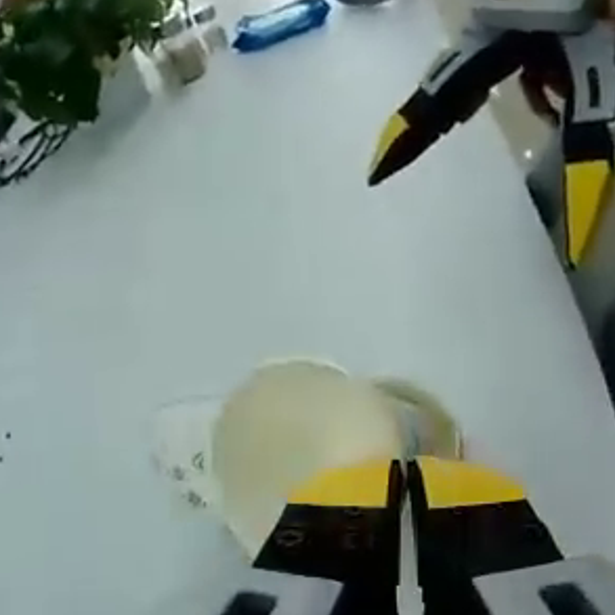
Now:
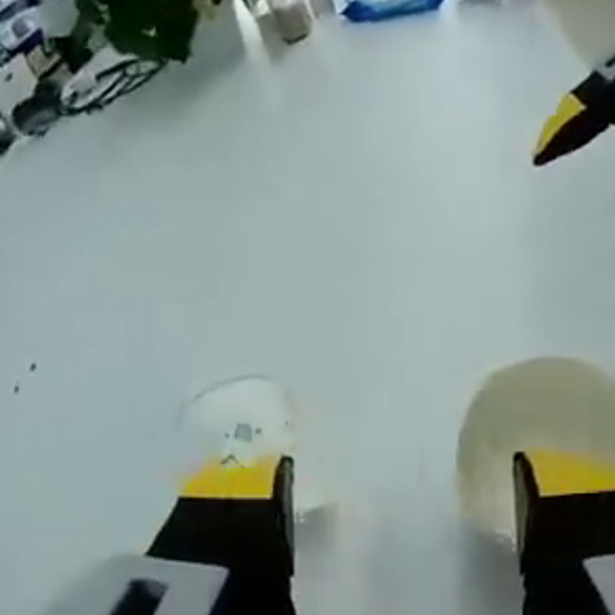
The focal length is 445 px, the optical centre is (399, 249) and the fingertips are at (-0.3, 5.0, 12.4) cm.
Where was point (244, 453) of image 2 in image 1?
[201, 487]
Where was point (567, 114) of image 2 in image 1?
[394, 133]
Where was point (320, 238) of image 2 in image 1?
[227, 275]
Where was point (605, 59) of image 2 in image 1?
[430, 74]
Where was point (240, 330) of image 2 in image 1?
[174, 373]
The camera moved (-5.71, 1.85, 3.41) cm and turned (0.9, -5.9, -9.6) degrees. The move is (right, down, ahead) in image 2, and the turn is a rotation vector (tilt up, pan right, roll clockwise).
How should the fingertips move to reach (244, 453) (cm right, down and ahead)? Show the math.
In image 1: (201, 487)
Lens distortion: too large to triangulate
Estimated depth ~ 25.4 cm
Right of the camera ~ -10.1 cm
Down from the camera ~ 13.2 cm
Offset = (right, down, depth) - fingertips = (-10.1, 13.2, 25.4) - (-0.3, 5.0, 12.4) = (-9.8, 8.2, 13.0) cm
If I closed now, would that point be between the fingertips? no
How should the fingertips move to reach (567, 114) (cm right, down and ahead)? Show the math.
In image 1: (394, 133)
Lens distortion: too large to triangulate
Estimated depth ~ 24.2 cm
Right of the camera ~ 9.9 cm
Down from the camera ~ -8.0 cm
Offset = (right, down, depth) - fingertips = (9.9, -8.0, 24.2) - (-0.3, 5.0, 12.4) = (10.2, -13.0, 11.8) cm
If I closed now, would that point be between the fingertips? no
